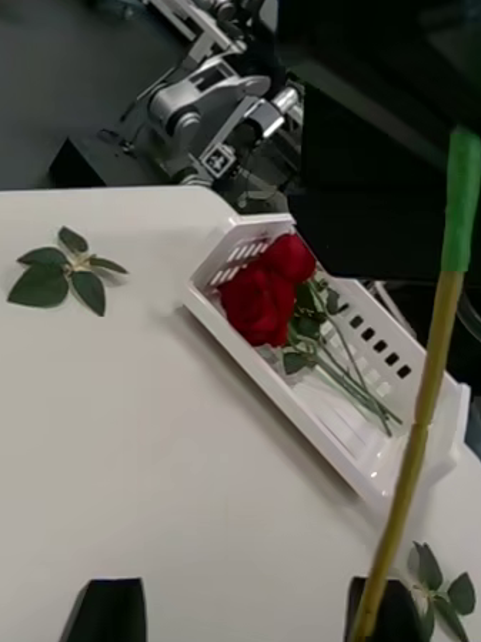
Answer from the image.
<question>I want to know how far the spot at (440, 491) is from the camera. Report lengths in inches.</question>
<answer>30.6 inches, roughly.</answer>
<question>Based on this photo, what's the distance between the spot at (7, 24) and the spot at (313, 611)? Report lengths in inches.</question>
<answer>roughly 144.5 inches</answer>
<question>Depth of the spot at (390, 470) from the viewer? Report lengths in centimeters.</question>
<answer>Looks like 69.9 centimeters.</answer>
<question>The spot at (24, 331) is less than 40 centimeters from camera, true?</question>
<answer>Nope.</answer>
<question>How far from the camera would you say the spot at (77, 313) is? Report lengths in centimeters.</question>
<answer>It's about 54.2 centimeters away.</answer>
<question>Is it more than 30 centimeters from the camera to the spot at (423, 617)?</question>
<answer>Yep.</answer>
